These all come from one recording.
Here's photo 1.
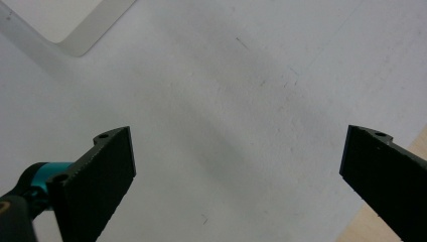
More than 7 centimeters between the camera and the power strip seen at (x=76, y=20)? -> yep
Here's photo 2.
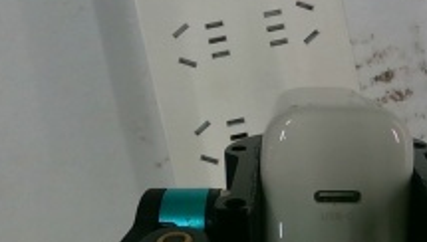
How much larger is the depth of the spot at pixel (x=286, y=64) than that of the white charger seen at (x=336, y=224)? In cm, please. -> 10.0 centimeters
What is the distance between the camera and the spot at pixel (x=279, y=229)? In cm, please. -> 8.5 centimeters
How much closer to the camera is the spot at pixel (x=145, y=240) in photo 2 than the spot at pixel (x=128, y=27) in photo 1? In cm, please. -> 11.4 centimeters
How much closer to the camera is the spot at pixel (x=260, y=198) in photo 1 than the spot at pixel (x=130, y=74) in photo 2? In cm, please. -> 3.0 centimeters
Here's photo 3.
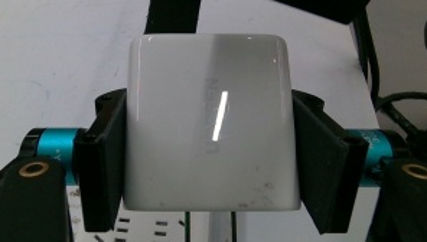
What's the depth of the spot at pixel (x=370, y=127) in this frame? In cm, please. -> 27.3 centimeters
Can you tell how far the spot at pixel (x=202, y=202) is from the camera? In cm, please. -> 7.5 centimeters
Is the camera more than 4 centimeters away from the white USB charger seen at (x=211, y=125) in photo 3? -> yep
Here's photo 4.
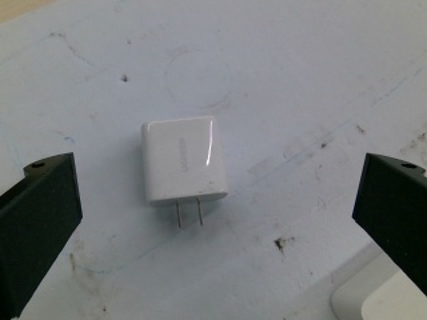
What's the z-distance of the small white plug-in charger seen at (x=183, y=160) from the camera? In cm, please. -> 16.7 centimeters
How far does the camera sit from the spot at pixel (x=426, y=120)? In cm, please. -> 22.5 centimeters
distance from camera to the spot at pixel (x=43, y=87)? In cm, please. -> 19.9 centimeters
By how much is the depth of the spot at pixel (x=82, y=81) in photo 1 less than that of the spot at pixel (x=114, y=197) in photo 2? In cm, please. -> 3.6 centimeters
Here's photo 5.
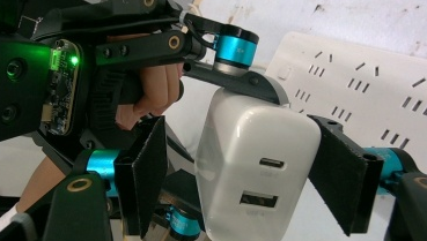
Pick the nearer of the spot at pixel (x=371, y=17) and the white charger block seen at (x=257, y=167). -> the white charger block seen at (x=257, y=167)
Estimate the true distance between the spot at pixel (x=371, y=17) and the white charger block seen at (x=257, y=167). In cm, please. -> 23.9 centimeters
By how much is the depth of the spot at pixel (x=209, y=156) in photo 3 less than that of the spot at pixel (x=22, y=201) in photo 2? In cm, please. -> 14.4 centimeters
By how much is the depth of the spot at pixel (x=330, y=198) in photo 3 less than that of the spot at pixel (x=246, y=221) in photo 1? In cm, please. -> 11.7 centimeters
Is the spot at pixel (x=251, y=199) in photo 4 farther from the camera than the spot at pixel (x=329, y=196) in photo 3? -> yep
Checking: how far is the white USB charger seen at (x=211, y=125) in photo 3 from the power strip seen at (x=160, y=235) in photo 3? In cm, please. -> 14.3 centimeters
